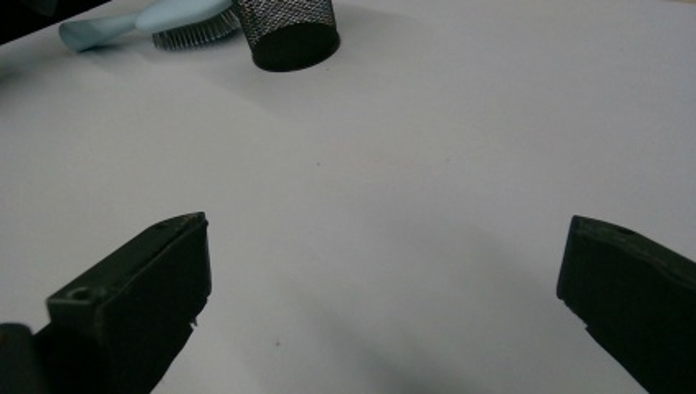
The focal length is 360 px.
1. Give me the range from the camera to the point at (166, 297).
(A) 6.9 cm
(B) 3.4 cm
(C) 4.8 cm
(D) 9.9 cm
(A)
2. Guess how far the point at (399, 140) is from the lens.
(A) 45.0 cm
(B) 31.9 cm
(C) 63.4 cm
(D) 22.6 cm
(D)
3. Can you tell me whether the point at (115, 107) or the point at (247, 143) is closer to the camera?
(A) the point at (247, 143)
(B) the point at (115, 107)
(A)
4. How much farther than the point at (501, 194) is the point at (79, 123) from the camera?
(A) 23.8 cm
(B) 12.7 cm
(B)
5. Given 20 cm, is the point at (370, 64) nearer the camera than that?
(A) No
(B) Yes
(A)
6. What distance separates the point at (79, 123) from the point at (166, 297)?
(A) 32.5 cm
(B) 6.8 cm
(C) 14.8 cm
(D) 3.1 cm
(A)
